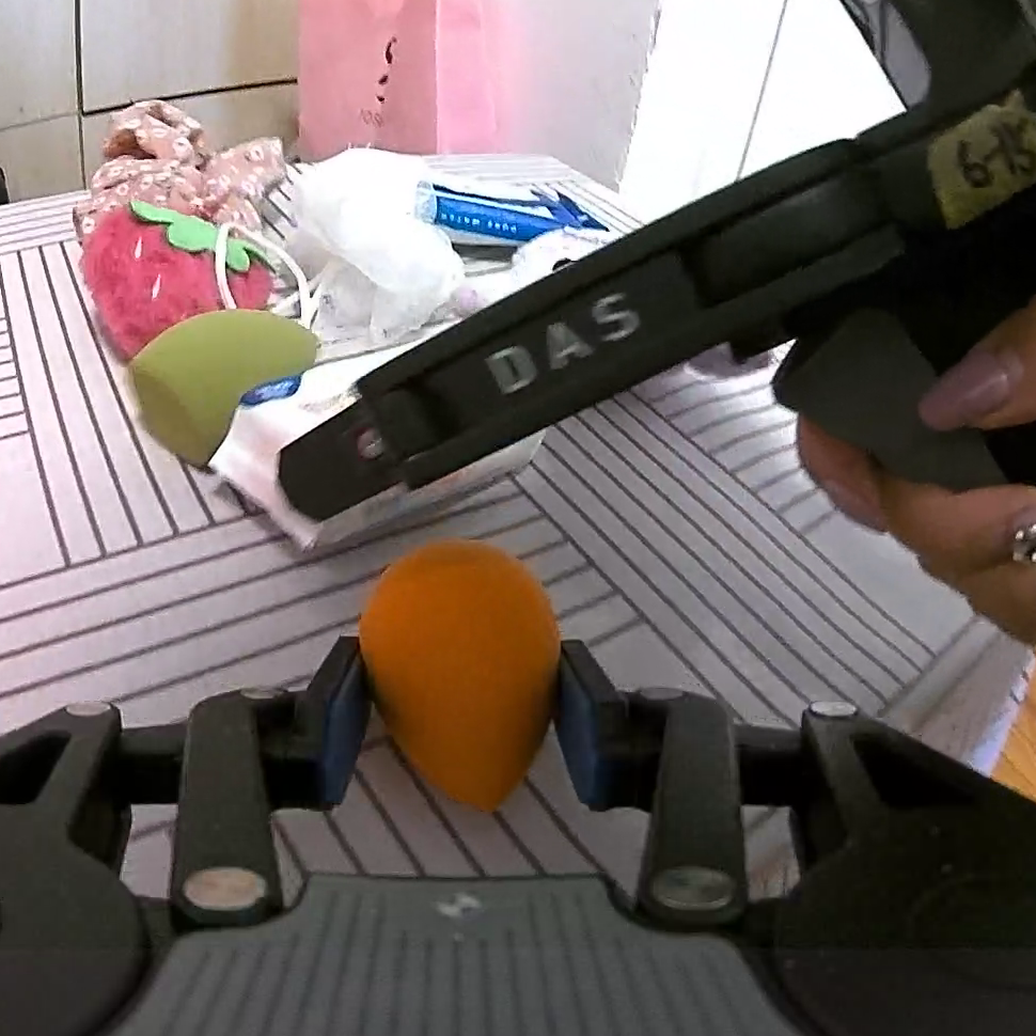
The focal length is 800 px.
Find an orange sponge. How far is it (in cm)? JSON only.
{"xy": [457, 624], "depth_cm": 13.5}
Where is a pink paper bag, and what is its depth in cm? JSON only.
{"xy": [398, 69], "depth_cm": 75.5}
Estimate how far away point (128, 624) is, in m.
0.18
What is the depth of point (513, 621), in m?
0.14
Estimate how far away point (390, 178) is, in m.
0.28
